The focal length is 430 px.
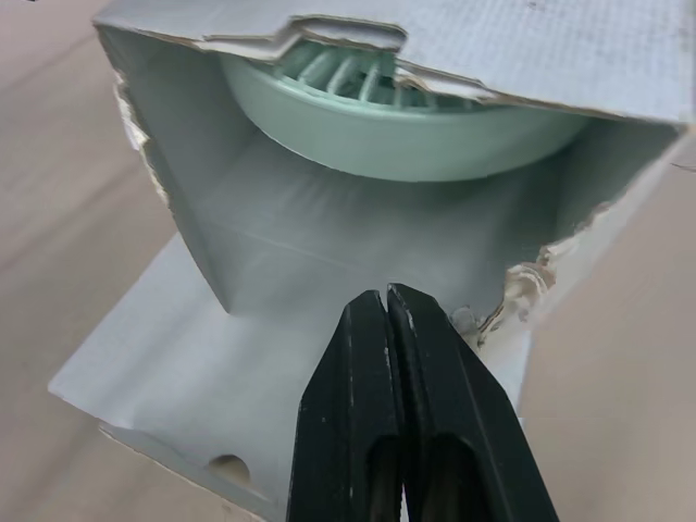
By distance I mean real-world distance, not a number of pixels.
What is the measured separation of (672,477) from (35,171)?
0.282 meters

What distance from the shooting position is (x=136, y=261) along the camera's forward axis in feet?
0.565

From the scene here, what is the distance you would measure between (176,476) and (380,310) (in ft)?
0.296

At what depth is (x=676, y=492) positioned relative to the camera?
11.6 centimetres

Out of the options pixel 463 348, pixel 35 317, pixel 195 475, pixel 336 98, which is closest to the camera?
pixel 463 348

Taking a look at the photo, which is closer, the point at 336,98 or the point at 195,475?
the point at 336,98

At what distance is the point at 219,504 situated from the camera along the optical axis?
12.1 cm

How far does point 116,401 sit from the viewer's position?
0.456 ft

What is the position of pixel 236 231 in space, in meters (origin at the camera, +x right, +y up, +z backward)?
(-0.046, 0.013, -0.176)

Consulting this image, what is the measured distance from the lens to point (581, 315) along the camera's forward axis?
14.8cm

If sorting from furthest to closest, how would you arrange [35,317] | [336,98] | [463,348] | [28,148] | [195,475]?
[28,148] → [35,317] → [195,475] → [336,98] → [463,348]

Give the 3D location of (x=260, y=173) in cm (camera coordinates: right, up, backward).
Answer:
(-3.9, 3.9, -18.9)

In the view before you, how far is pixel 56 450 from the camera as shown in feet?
0.431

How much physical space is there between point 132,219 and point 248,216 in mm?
54

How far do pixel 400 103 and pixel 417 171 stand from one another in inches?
0.76

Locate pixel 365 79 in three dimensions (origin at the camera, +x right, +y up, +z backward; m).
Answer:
(0.004, 0.047, -0.109)

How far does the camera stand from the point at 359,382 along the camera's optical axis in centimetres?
6.4

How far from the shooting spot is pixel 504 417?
0.201ft

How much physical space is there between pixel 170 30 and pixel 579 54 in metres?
0.091

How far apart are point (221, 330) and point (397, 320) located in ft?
0.302

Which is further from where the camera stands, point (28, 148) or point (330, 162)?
point (28, 148)

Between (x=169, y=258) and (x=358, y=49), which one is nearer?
(x=358, y=49)

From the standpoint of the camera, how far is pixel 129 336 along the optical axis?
0.153 meters
